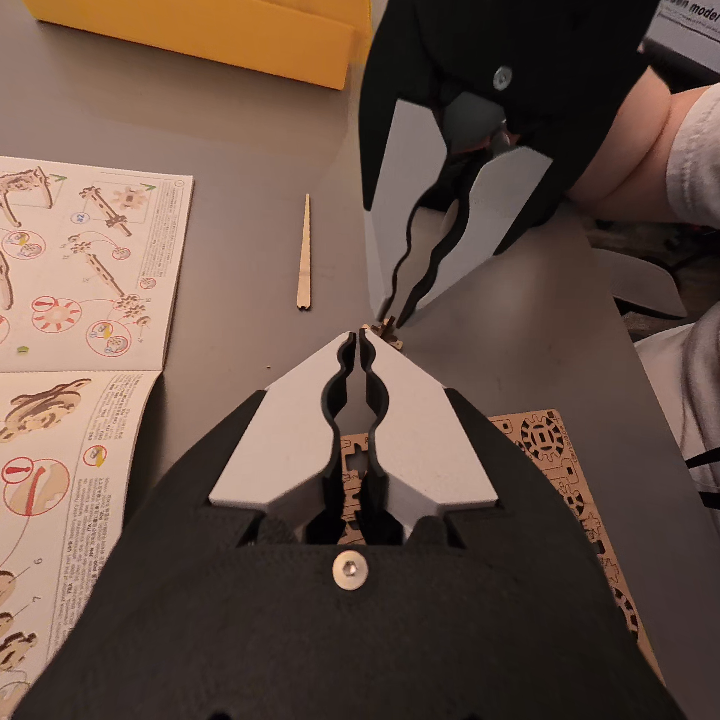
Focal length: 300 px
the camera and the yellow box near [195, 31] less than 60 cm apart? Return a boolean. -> true
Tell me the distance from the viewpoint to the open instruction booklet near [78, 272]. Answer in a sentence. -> Relative to the camera, the open instruction booklet near [78, 272] sits at a depth of 18 cm.
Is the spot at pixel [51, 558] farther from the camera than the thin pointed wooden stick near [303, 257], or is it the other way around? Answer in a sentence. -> Comparing the thin pointed wooden stick near [303, 257] and the spot at pixel [51, 558], the more distant object is the thin pointed wooden stick near [303, 257].
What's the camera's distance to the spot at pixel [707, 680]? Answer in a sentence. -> The spot at pixel [707, 680] is at a depth of 16 cm.
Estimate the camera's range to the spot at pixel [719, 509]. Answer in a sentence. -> In camera coordinates, the spot at pixel [719, 509] has a depth of 21 cm.
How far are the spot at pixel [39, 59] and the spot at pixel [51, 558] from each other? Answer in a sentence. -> A string stretched from the spot at pixel [39, 59] to the spot at pixel [51, 558] would measure 36 cm.
